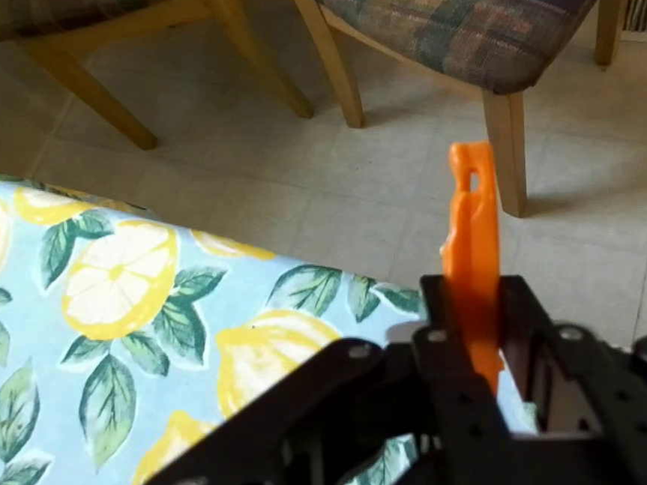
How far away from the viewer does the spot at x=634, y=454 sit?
7.7 cm

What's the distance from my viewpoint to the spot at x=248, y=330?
30.0 cm

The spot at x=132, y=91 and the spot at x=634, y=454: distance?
160.0 cm

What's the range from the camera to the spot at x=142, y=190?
138.5 cm

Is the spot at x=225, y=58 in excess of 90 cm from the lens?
yep

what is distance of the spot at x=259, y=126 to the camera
134.2 cm

